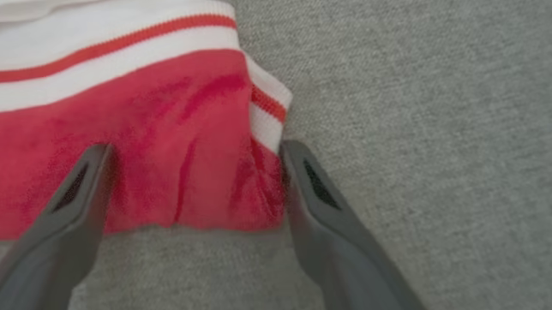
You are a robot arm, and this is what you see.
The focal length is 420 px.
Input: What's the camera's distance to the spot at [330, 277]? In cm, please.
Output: approximately 7.9 centimeters
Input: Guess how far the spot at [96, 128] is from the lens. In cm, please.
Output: approximately 9.8 centimeters
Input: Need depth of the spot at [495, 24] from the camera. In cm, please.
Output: approximately 11.7 centimeters
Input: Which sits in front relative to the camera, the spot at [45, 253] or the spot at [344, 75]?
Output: the spot at [45, 253]
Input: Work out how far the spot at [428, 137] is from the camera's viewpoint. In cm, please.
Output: approximately 10.8 centimeters
